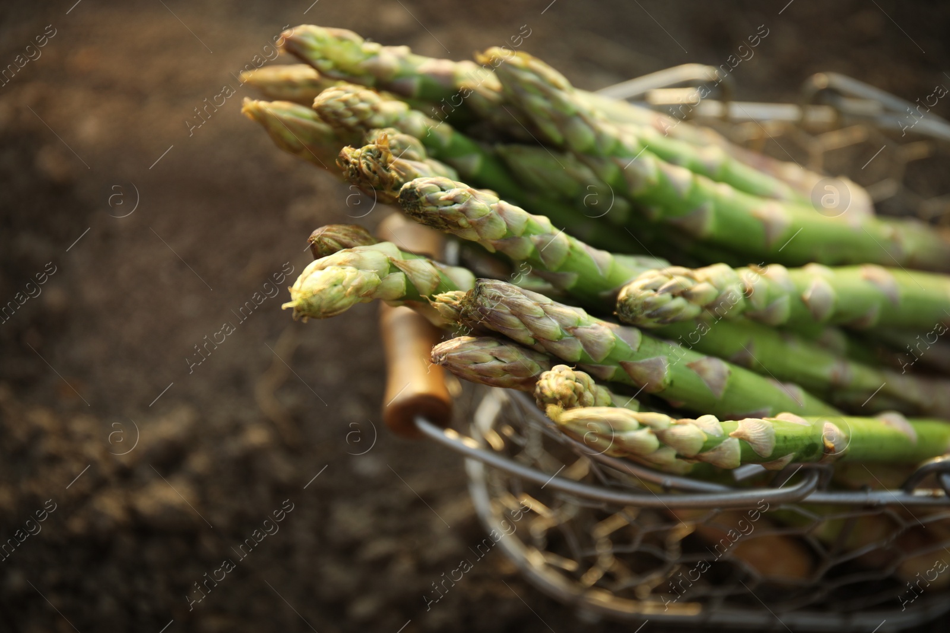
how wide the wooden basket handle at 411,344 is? 1.9cm.
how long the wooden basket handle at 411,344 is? 7.7cm.
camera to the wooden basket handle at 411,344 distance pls 30.0cm.
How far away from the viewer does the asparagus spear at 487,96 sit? 30.4cm.
